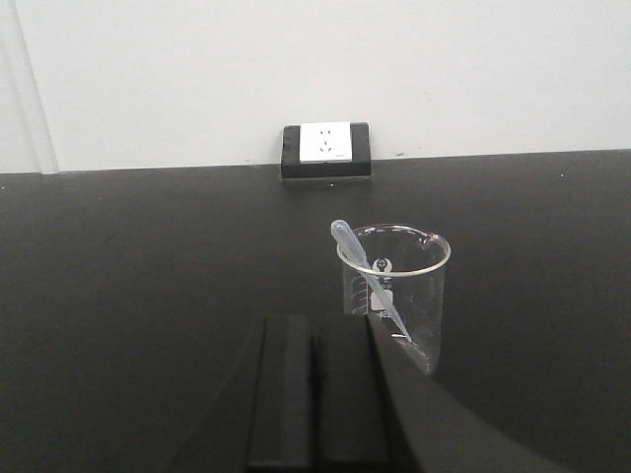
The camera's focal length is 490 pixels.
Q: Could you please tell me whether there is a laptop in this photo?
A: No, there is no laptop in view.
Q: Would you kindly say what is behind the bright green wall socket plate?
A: The socket plate is white, not green.
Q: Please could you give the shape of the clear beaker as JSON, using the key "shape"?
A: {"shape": "cylindrical"}
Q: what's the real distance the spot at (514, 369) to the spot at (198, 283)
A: about 12 inches
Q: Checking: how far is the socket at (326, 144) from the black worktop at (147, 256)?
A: about 14 inches
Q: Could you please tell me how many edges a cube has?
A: Twelve edges
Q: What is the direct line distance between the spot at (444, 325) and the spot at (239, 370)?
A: about 13 inches
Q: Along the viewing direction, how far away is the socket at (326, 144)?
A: about 32 inches
